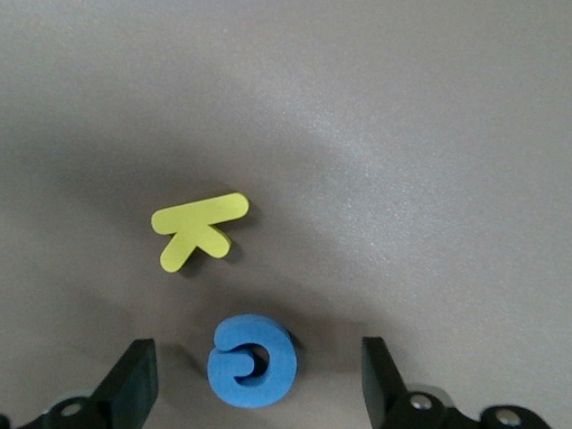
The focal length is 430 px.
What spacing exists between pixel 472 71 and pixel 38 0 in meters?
0.154

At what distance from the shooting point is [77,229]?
152 mm

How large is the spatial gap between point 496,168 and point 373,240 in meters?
0.053

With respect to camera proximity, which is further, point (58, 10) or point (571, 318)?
point (571, 318)

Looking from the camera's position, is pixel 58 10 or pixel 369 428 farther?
pixel 369 428

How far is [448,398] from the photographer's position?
163 millimetres

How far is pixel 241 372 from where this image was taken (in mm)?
153

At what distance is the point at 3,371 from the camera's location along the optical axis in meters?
0.155

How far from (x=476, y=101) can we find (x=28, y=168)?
16.1 cm

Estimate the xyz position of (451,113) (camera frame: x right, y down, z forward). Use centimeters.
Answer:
(6.0, -3.7, 15.5)

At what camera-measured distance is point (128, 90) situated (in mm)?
148

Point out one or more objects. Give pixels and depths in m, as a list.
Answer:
- yellow letter [199, 229]: 0.147 m
- blue letter [251, 361]: 0.154 m

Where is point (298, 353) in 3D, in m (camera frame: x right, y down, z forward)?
(0.005, 0.051, 0.160)

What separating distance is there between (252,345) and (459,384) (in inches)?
3.13

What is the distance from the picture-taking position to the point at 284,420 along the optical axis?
0.162 m

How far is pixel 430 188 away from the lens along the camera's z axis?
157 mm

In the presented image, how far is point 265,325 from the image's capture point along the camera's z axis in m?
0.152
